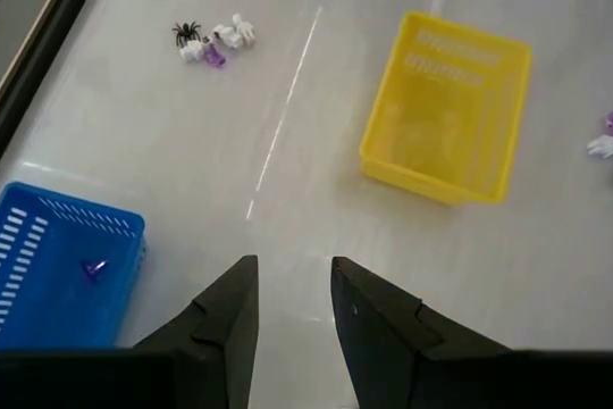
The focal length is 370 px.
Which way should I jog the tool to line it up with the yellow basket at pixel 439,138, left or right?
right
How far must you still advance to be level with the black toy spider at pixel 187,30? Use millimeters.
about 322 millimetres
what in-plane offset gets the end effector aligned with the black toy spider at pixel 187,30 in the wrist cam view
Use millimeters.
left: 89 millimetres, up: 100 millimetres
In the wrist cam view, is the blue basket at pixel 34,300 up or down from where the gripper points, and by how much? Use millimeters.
down: 120 millimetres
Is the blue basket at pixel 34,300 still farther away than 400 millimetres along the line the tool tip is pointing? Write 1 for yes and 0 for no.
0
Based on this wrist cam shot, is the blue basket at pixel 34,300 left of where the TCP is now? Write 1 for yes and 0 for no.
1
